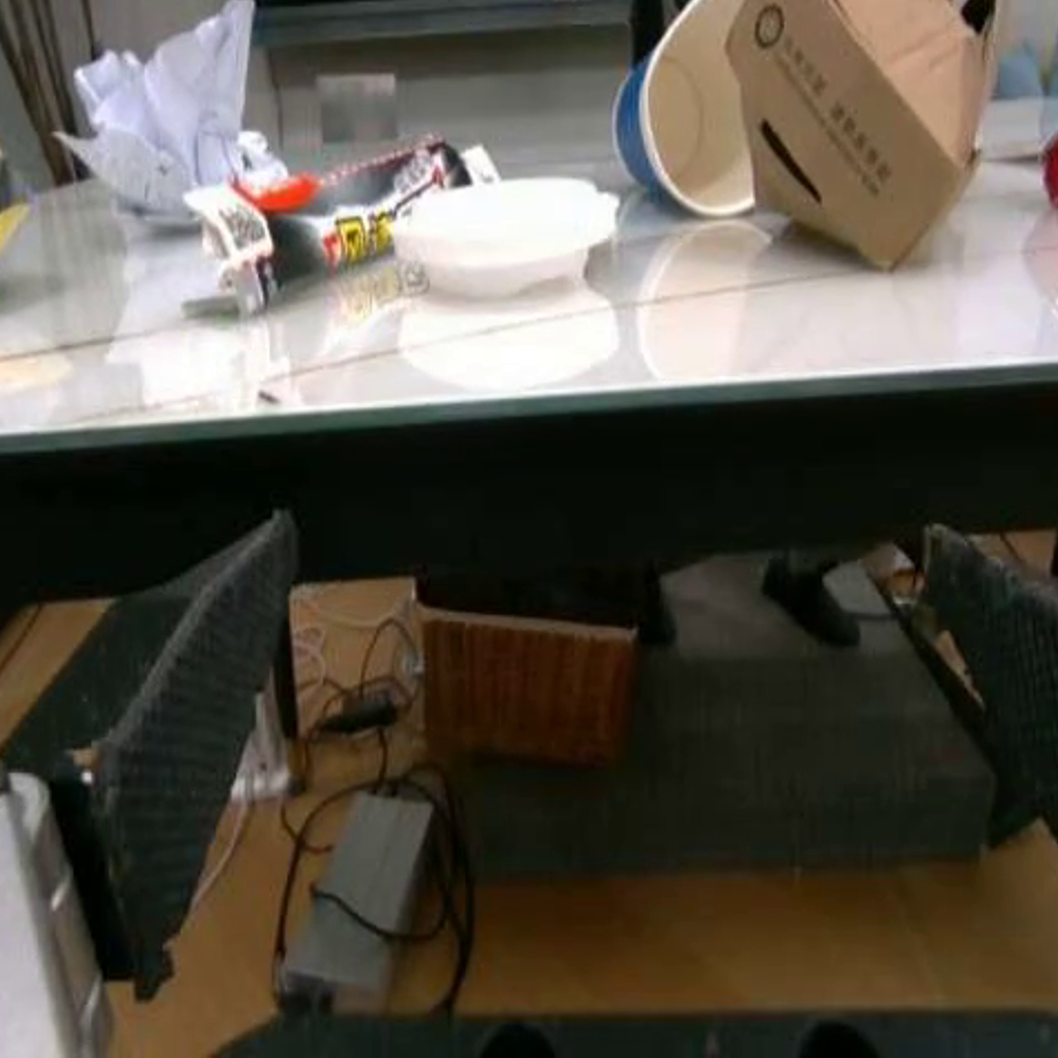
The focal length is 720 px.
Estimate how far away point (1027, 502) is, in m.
0.215
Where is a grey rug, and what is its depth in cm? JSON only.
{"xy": [776, 751], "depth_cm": 110.1}
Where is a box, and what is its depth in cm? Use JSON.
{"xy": [865, 83], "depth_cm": 26.4}
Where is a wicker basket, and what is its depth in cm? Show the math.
Position in the image: (515, 689)
Edges: (425, 680), (630, 695)
Size in the image = √((630 - 425)² + (695 - 680)²) = 206 px
Real size ≈ 29.9 cm
Distance from the camera = focal length × real size / size in the image = 720 × 29.9 / 206 = 104.5 cm
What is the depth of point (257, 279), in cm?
27.2
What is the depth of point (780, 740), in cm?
111.7
